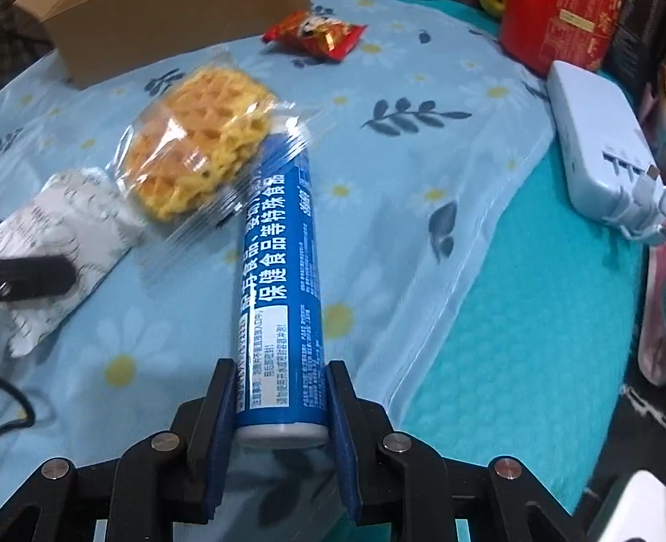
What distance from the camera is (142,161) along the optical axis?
0.505ft

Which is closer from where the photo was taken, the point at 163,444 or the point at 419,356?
the point at 163,444

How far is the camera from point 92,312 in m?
0.150

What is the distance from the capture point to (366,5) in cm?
30.9

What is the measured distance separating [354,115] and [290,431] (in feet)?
0.604

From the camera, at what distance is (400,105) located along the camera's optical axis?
0.218 metres

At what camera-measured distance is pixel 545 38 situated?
0.723ft

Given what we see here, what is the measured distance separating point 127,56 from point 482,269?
32.2 cm

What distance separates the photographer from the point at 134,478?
2.26 inches

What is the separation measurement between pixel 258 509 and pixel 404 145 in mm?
189

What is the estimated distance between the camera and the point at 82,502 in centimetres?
5.4

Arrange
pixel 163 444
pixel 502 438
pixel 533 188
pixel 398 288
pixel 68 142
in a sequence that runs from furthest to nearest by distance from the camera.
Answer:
1. pixel 68 142
2. pixel 533 188
3. pixel 398 288
4. pixel 502 438
5. pixel 163 444

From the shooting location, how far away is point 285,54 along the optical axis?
258 mm

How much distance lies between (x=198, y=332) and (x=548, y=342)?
15.1 cm

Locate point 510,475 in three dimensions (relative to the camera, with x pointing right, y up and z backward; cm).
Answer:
(4.0, -4.4, -6.6)

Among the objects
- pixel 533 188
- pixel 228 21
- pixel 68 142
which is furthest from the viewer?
pixel 228 21

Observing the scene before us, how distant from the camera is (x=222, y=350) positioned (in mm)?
142

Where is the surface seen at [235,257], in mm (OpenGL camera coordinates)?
(-44, 6, -165)

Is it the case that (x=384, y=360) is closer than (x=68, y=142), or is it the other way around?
(x=384, y=360)

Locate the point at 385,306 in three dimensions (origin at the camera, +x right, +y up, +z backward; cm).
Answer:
(2.1, -1.4, -14.8)

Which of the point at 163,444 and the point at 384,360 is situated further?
the point at 384,360

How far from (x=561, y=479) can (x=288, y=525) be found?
10.6 centimetres

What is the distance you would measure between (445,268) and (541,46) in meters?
0.233
